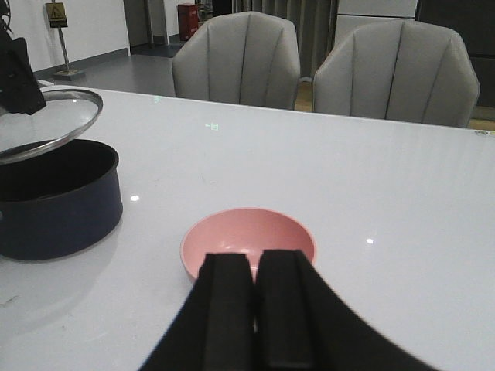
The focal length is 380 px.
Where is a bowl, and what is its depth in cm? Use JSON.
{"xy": [250, 231], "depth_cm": 44.1}
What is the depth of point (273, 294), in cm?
9.8
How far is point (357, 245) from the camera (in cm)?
47.4
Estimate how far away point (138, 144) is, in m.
0.75
